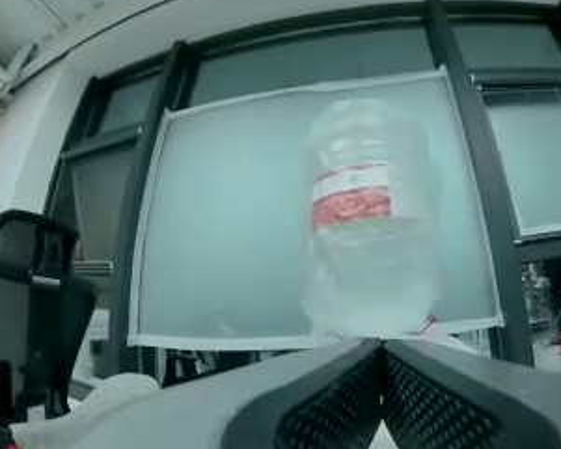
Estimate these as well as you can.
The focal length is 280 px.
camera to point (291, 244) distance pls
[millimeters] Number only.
1187
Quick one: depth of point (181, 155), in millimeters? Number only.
1550
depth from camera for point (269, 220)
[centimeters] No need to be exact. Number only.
125
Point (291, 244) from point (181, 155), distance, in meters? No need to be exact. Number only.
0.82
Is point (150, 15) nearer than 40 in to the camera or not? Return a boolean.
False
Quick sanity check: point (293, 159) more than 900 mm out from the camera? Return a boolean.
True
